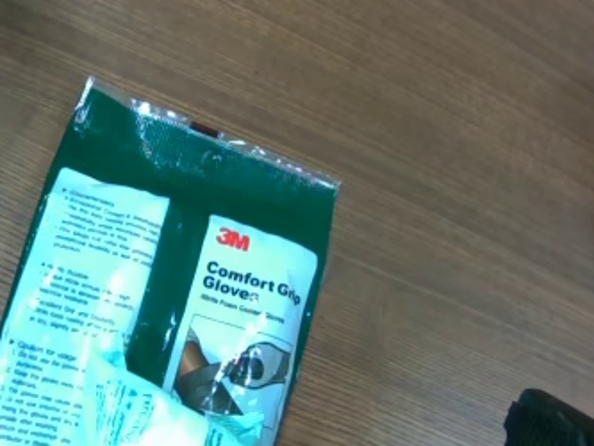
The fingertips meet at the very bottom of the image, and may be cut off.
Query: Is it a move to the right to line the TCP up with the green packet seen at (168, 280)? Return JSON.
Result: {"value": false}
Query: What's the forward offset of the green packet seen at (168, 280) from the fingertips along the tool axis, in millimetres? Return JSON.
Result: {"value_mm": 148}
